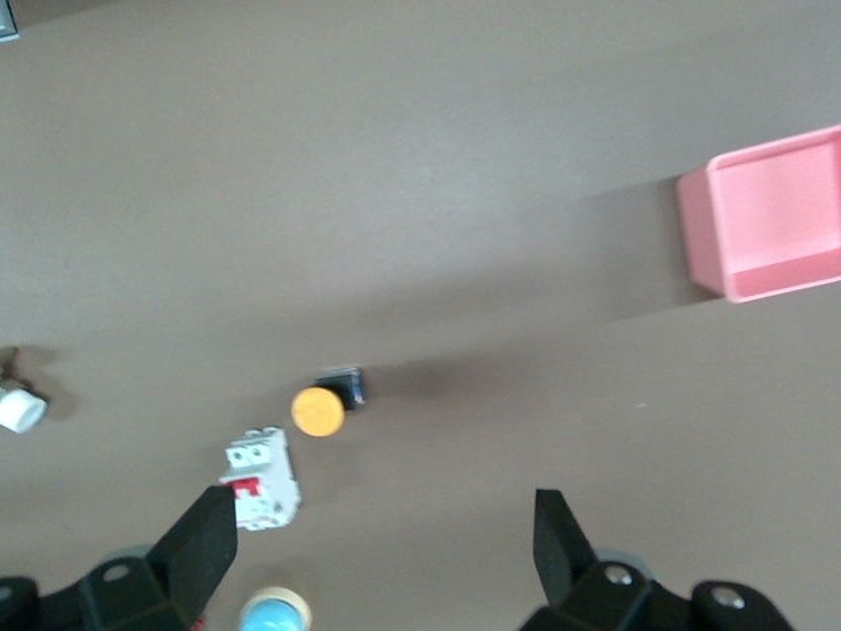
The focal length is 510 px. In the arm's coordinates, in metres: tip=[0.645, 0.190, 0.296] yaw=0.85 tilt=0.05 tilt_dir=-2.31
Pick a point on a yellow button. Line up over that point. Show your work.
Yellow button: pixel (317, 406)
Spot straight below the gripper: (425, 346)
Error right in the picture ≈ -0.079 m
Error up in the picture ≈ -0.032 m
Picture right, in the arm's axes = (cos(yaw), sin(yaw)) = (cos(0.85), sin(0.85)) = (0.660, 0.751)
Picture up, in the arm's axes = (-sin(yaw), cos(yaw)) = (-0.751, 0.660)
Move = error right · picture right + error up · picture up = -0.079 · (0.660, 0.751) + (-0.032) · (-0.751, 0.660) = (-0.028, -0.080) m
Goal = tip + move = (0.645, 0.190) + (-0.028, -0.080) = (0.617, 0.110) m
Distance to move = √((-0.028)² + (-0.080)²) = 0.085 m
Already lined up (within 0.02 m)? 0.085 ≥ 0.02, so no
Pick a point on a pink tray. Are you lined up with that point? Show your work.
Pink tray: pixel (760, 209)
Spot straight below the gripper: (425, 346)
Error right in the picture ≈ 0.287 m
Error up in the picture ≈ 0.117 m
Picture right, in the arm's axes = (cos(yaw), sin(yaw)) = (cos(0.85), sin(0.85)) = (0.660, 0.751)
Picture up, in the arm's axes = (-sin(yaw), cos(yaw)) = (-0.751, 0.660)
Move = error right · picture right + error up · picture up = 0.287 · (0.660, 0.751) + 0.117 · (-0.751, 0.660) = (0.102, 0.293) m
Goal = tip + move = (0.645, 0.190) + (0.102, 0.293) = (0.747, 0.483) m
Distance to move = √(0.102² + 0.293²) = 0.310 m
Lined up (within 0.02 m)? 0.310 ≥ 0.02, so no
